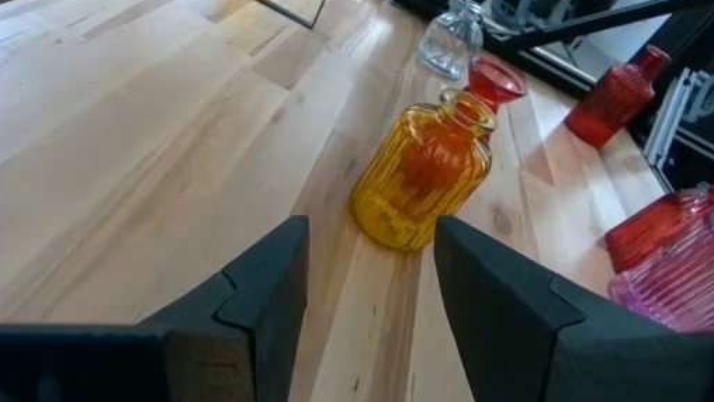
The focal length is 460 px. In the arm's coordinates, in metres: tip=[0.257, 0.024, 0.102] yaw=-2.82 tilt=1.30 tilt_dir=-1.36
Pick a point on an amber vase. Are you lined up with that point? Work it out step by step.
Amber vase: pixel (426, 172)
Going straight down, the gripper lands: below the image
Error right in the image ≈ 0.064 m
Error up in the image ≈ 0.120 m
Image right, in the arm's axes = (cos(yaw), sin(yaw)) = (cos(-2.82), sin(-2.82)) = (-0.949, -0.316)
Image up, in the arm's axes = (-sin(yaw), cos(yaw)) = (0.316, -0.949)
Move = error right × image right + error up × image up = 0.064 × (-0.949, -0.316) + 0.120 × (0.316, -0.949) = (-0.023, -0.134) m
New position = tip + move = (0.257, 0.024) + (-0.023, -0.134) = (0.234, -0.110) m
Distance to move = √((-0.023)² + (-0.134)²) = 0.136 m
Lined up (within 0.02 m)? 0.136 ≥ 0.02, so no
